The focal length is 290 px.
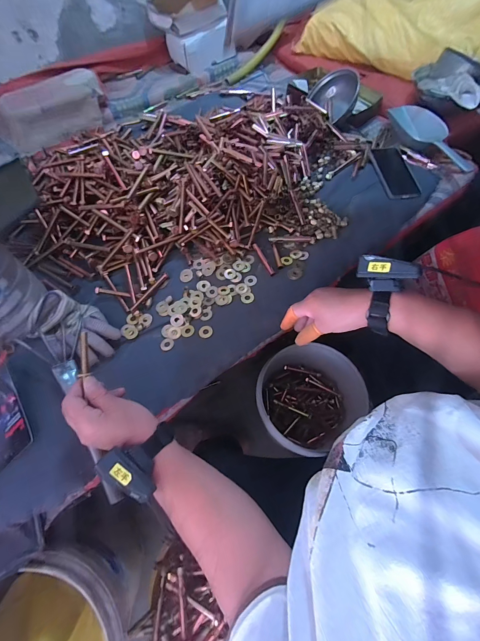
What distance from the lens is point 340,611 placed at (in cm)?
22.9

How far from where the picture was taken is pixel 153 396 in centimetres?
48.2

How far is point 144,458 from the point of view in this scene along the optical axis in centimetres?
34.0

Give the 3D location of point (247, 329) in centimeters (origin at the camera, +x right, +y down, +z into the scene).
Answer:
(1.4, 1.7, 52.0)

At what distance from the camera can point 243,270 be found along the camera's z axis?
576mm

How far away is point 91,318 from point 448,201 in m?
0.855

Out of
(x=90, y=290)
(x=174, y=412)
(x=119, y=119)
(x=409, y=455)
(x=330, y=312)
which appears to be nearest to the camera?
(x=409, y=455)

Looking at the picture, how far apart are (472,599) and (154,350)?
1.503 ft

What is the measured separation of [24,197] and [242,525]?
57.7 cm

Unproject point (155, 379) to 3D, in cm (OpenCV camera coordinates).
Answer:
(-14.6, 10.2, 49.2)

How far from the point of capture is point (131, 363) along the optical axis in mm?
495

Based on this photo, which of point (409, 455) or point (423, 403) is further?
point (423, 403)

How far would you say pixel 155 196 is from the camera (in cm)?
60.1

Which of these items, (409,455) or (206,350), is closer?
(409,455)

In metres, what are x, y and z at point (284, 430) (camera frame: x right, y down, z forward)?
(0.117, 0.291, 0.767)

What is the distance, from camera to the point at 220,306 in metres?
0.538

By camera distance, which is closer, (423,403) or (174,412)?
(423,403)

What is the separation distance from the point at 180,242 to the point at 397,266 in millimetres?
400

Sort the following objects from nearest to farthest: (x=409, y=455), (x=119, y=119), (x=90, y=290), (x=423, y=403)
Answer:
(x=409, y=455) → (x=423, y=403) → (x=90, y=290) → (x=119, y=119)

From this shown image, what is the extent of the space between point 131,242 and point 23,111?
20.55 inches

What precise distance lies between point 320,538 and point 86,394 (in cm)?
30.7

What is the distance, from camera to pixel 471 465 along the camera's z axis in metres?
0.230

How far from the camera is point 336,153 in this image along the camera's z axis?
72.2 cm
